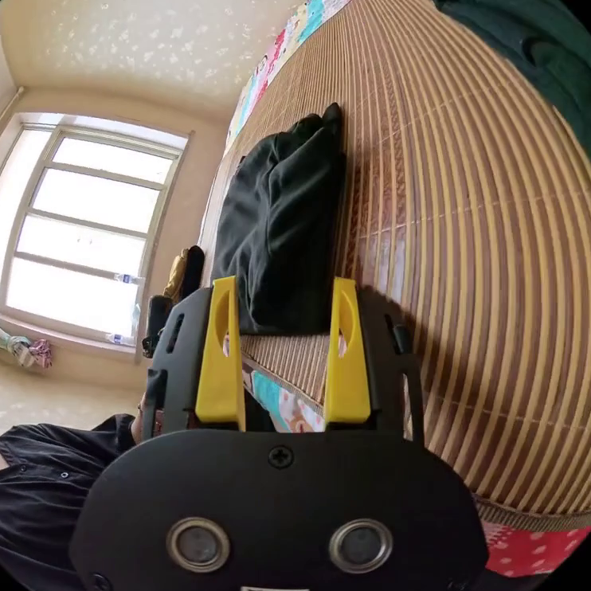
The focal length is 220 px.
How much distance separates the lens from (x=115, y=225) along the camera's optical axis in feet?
5.083

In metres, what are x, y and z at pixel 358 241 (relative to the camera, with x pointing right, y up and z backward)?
(0.054, 0.045, -0.183)

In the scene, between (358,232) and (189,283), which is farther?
(189,283)

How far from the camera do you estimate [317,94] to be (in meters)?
0.298

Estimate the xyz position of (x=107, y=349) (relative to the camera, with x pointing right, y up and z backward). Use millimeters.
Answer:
(-1563, -474, -1441)

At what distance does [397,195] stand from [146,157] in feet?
8.129

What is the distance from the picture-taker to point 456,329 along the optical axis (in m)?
0.104

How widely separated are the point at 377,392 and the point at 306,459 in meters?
0.034

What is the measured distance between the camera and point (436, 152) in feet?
0.400

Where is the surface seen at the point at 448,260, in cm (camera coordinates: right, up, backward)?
(9.0, 2.0, -11.3)

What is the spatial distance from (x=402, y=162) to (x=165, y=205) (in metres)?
1.948

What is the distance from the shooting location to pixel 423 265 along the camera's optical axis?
12.8cm

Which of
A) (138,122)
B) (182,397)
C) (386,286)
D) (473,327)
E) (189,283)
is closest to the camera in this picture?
(182,397)

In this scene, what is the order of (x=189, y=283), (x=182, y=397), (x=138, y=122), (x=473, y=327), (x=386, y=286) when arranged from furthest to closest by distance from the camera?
(x=138, y=122)
(x=189, y=283)
(x=386, y=286)
(x=473, y=327)
(x=182, y=397)

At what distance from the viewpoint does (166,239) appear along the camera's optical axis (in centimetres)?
160.2

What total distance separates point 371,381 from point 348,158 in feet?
0.737

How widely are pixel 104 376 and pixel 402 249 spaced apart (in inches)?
89.89

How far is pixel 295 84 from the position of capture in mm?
404

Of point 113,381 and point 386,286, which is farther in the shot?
point 113,381

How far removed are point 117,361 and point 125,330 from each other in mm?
281

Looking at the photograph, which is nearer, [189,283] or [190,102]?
[189,283]

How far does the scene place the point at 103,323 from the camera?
1.492 meters

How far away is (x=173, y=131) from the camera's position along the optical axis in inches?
59.10
